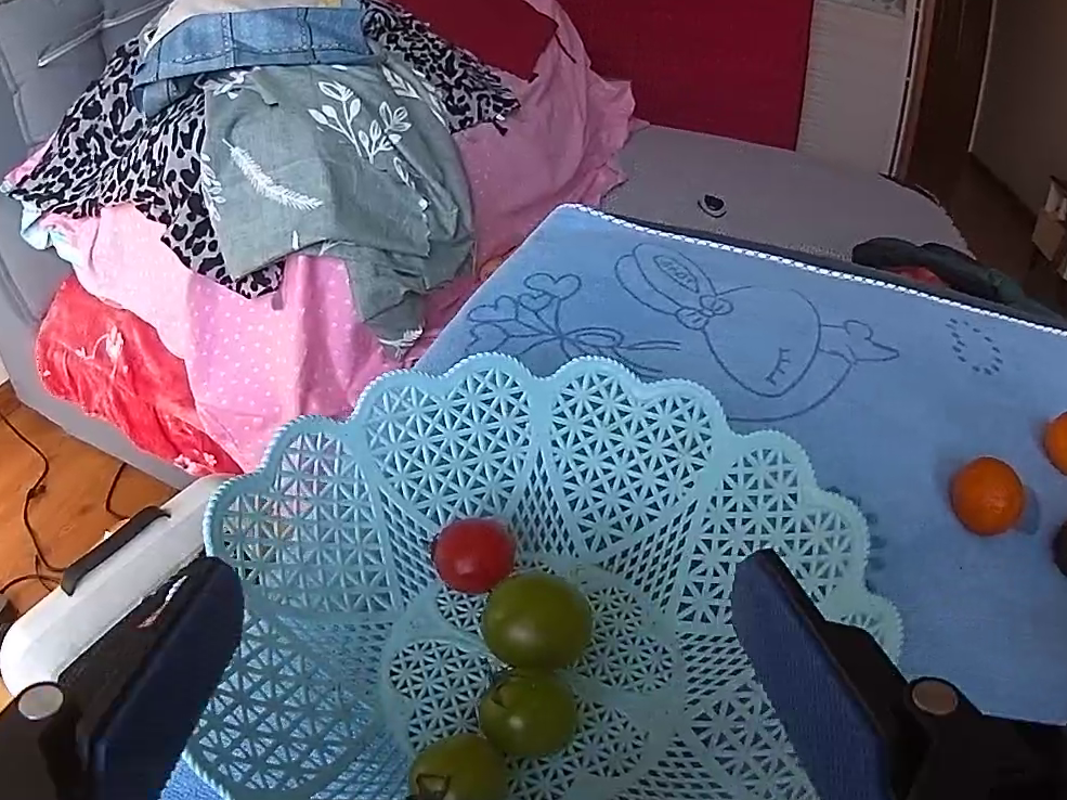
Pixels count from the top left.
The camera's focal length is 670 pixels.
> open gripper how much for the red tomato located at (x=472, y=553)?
2.9 centimetres, roughly.
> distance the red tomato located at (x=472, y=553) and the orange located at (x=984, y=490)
roughly 23.6 centimetres
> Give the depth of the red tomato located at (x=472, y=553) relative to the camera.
22.8 centimetres or so.
